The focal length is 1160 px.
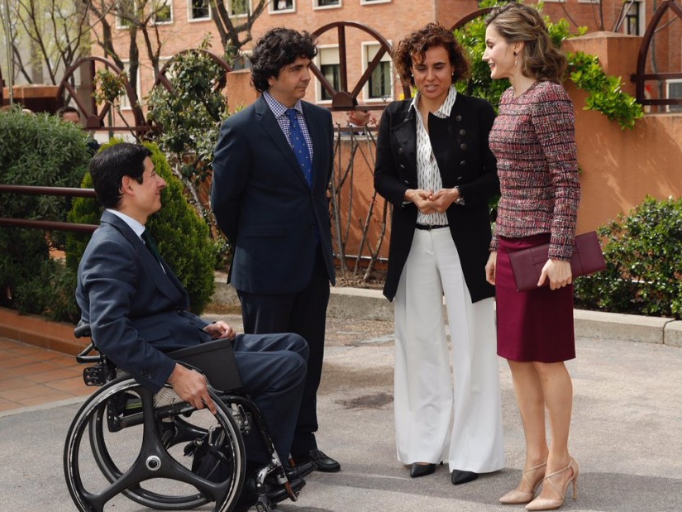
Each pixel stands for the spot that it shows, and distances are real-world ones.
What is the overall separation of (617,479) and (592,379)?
1.91 metres

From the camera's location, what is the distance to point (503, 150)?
4.54 meters

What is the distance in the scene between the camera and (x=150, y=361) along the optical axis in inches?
157

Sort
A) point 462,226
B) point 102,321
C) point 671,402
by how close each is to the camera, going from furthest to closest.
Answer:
point 671,402, point 462,226, point 102,321

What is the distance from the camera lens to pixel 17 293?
28.1ft

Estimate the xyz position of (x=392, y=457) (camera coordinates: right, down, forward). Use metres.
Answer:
(0.24, 0.93, 5.36)

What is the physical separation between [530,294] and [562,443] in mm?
599

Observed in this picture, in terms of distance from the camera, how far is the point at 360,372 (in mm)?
7227

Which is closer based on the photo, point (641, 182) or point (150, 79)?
point (641, 182)

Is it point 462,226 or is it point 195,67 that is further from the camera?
point 195,67

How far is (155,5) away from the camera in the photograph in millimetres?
29944

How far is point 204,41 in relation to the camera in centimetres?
1542

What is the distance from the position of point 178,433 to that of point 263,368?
16.6 inches

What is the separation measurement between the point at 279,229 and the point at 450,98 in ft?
3.11

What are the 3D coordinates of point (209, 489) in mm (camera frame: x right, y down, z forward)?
(-466, 826, 4126)

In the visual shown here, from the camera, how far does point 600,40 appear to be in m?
9.06

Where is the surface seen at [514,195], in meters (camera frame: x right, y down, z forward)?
(0.68, -0.24, 4.56)

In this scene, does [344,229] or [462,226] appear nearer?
[462,226]

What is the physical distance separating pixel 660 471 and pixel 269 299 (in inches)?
72.5

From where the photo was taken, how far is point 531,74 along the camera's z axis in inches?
175

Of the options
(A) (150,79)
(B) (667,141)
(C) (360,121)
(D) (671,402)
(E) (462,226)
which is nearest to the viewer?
(E) (462,226)

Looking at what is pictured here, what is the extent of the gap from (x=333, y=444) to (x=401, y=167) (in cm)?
141

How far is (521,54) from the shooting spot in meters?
4.47
